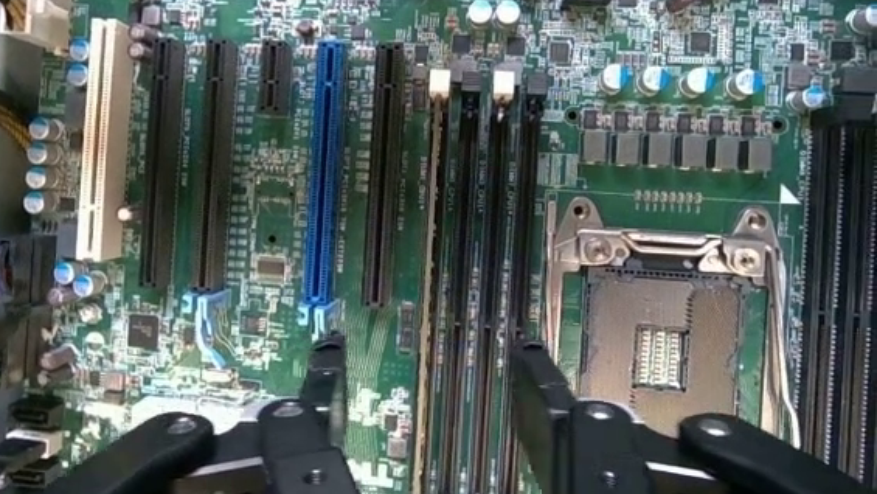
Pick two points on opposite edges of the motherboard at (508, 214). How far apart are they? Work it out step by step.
Physical size ≈ 26.9 cm
Opposite edges: (27, 199), (807, 224)
Size in the image = sqrt((807 - 27)^2 + (224 - 199)^2) = 780 px
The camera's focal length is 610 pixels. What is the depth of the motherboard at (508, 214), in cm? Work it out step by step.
Depth = focal length * physical size / size in the image = 610 * 26.9 / 780 = 21.0 cm
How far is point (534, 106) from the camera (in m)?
0.20
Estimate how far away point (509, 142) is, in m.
0.21
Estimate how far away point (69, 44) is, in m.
0.23
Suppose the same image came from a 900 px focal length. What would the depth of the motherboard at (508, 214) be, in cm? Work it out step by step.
Depth = focal length * physical size / size in the image = 900 * 26.9 / 780 = 31.0 cm
